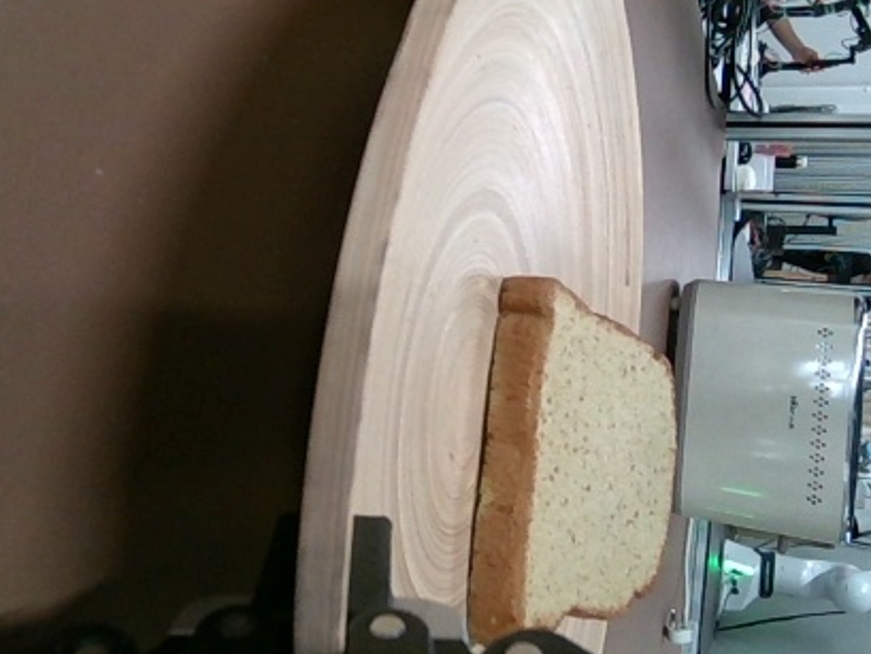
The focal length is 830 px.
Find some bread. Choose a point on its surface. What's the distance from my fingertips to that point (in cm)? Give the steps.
Where the fingertips would meet: pixel (331, 564), depth ~ 16.4 cm
Bread: pixel (578, 456), depth ~ 28.4 cm
Ahead = object depth - fingertip depth = 28.4 - 16.4 = 12.0 cm
Right of the fingertips ~ 7.7 cm
Down from the fingertips ~ 0.8 cm
Distance = sqrt(ahead**2 + right**2 + down**2) = sqrt(12.0**2 + 7.7**2 + 0.8**2) = 14.3 cm
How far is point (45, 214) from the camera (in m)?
0.12
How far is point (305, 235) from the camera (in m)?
0.18
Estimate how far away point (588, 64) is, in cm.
29.0
